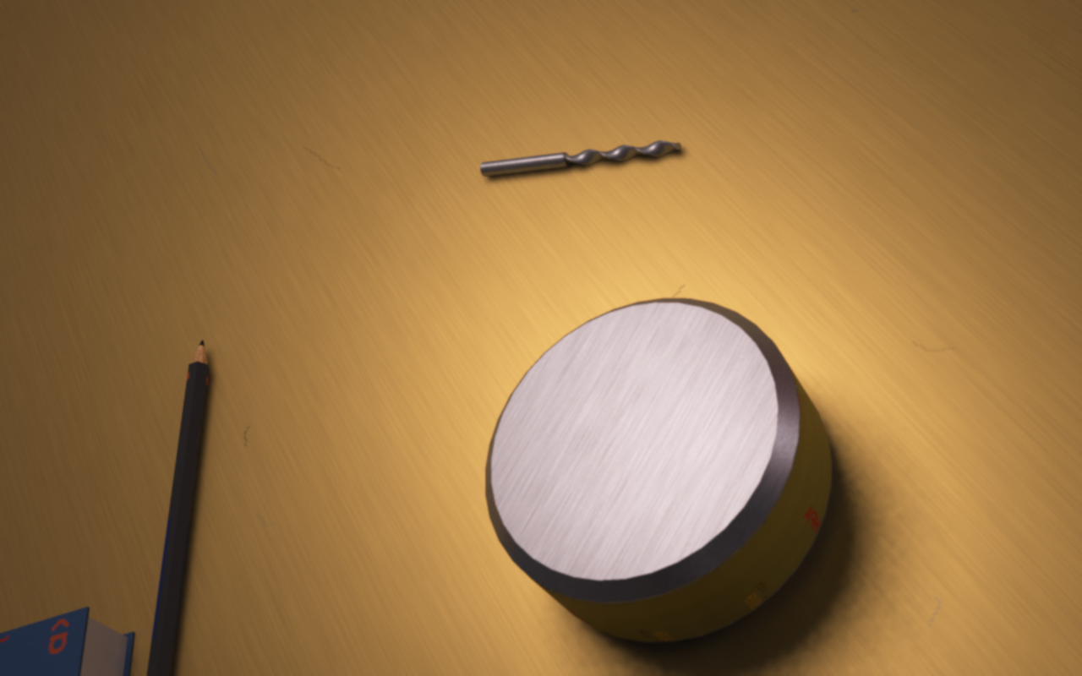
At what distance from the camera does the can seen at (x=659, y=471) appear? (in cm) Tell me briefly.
That's 34.4 cm.
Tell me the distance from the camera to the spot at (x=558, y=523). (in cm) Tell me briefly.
Depth: 34.9 cm.
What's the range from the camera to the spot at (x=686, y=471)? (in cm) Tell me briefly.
The depth is 34.0 cm.
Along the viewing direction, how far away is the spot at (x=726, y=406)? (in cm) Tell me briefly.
34.5 cm or so.
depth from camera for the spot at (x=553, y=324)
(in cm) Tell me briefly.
About 43.1 cm from the camera.
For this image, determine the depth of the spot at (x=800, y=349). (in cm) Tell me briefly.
The camera is 38.6 cm from the spot at (x=800, y=349).
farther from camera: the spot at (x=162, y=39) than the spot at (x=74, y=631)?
Yes.
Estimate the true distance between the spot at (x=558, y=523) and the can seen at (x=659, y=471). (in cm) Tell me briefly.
Roughly 2.8 cm in a straight line.
